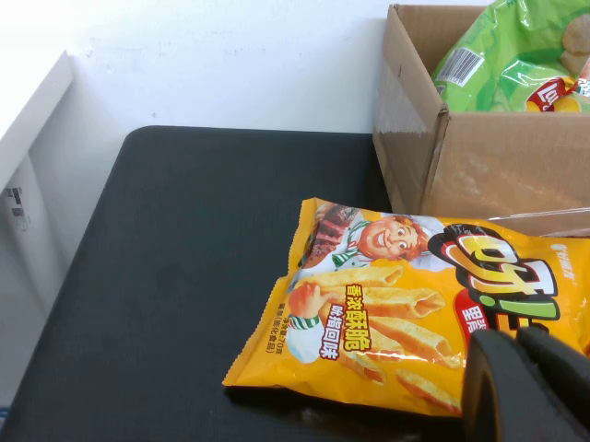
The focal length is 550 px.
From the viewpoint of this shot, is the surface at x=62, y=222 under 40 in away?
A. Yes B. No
A.

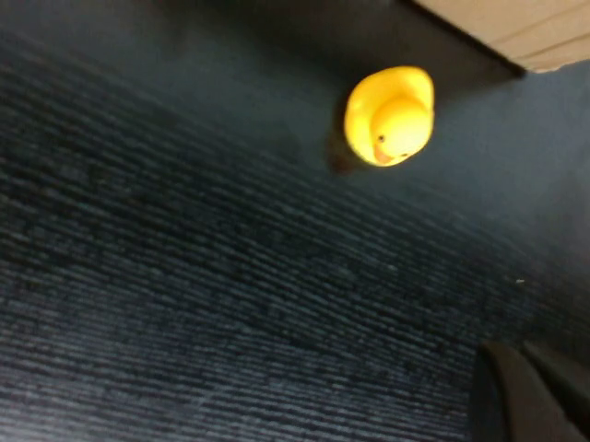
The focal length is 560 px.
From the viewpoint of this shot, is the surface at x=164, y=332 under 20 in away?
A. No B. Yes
B.

